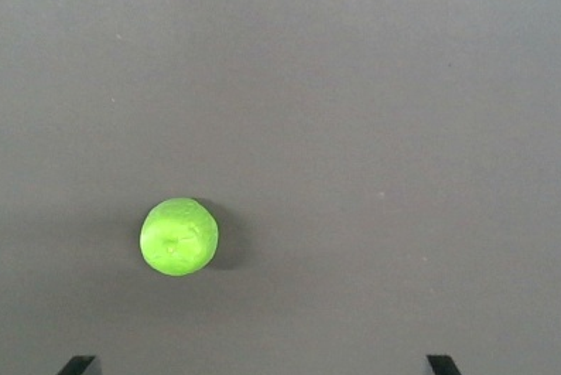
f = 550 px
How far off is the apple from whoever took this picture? 51.8 cm
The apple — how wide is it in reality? 8.1 cm
